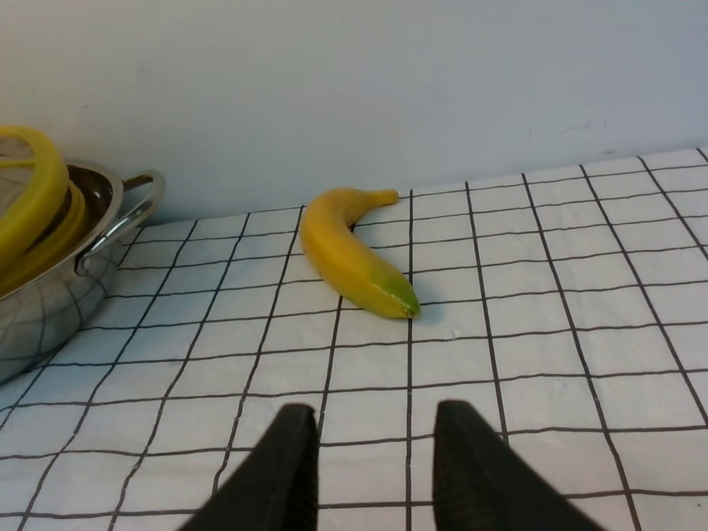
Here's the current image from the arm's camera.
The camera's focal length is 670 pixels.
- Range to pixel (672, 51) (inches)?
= 19.7
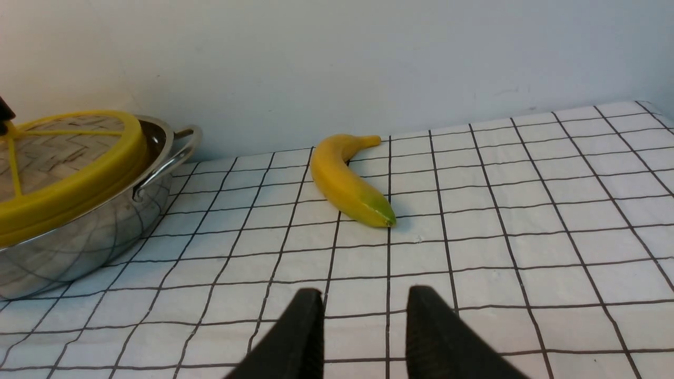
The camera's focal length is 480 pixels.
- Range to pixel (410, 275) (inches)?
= 14.3
